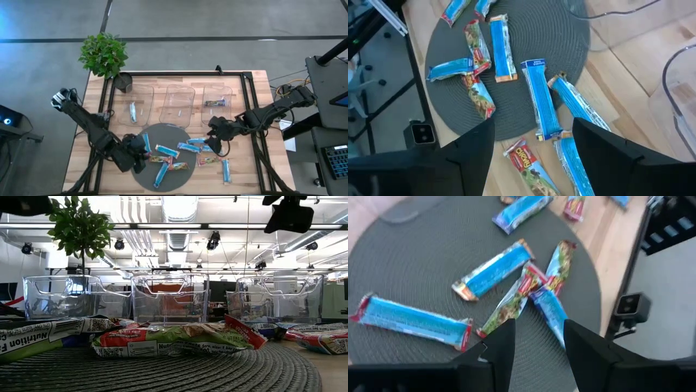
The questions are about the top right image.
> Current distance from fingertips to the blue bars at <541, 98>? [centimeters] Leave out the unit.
17
